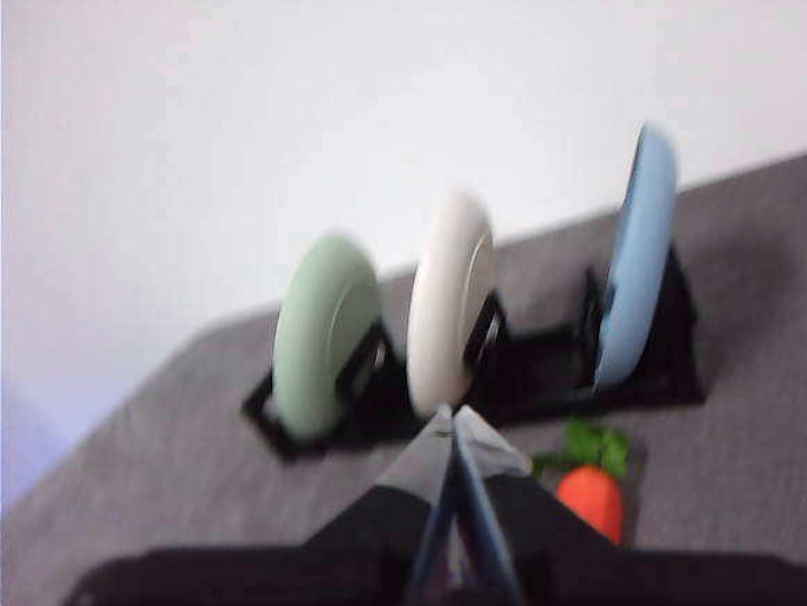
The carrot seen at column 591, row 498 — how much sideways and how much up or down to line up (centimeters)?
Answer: Right: 8.1cm, down: 17.0cm
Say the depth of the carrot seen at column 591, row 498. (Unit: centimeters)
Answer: Approx. 37.4cm
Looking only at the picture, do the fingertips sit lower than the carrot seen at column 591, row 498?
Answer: No
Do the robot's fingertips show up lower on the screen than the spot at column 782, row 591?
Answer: No
